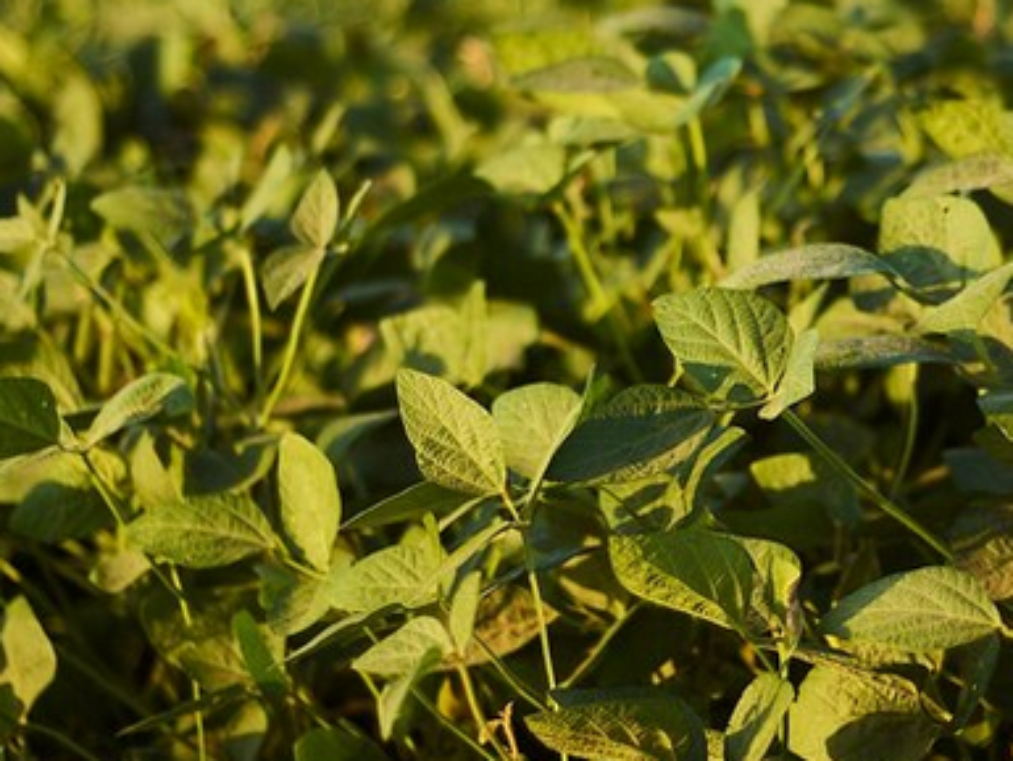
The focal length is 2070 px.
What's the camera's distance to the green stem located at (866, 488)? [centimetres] 101.8
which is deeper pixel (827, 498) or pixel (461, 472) pixel (827, 498)
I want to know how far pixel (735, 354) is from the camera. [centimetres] 99.9
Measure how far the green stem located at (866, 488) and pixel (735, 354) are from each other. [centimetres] 9.4
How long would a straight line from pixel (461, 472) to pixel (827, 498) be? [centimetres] 23.4
